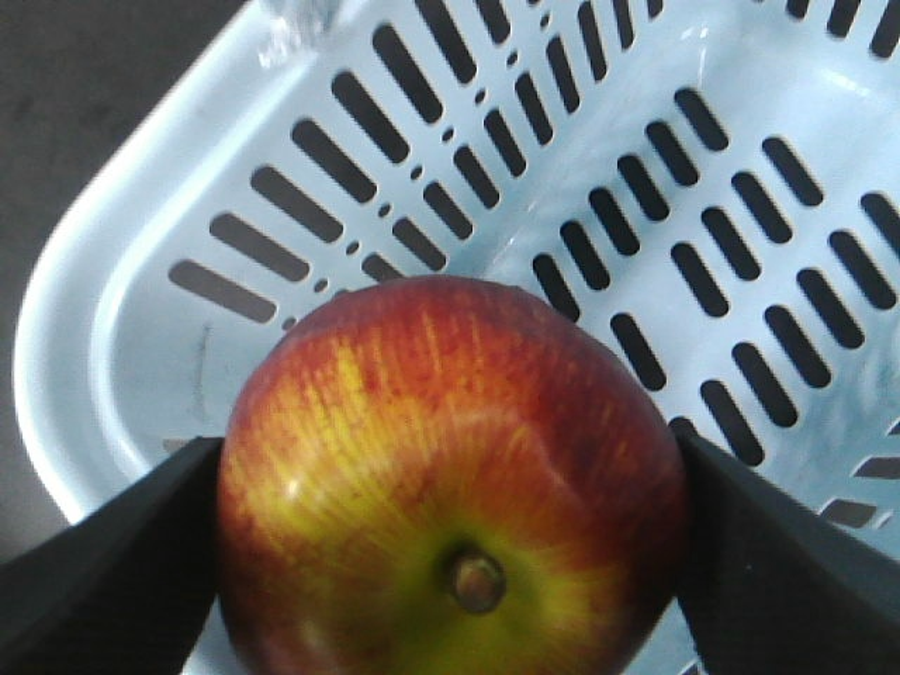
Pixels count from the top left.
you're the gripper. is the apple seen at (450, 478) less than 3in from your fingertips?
Yes
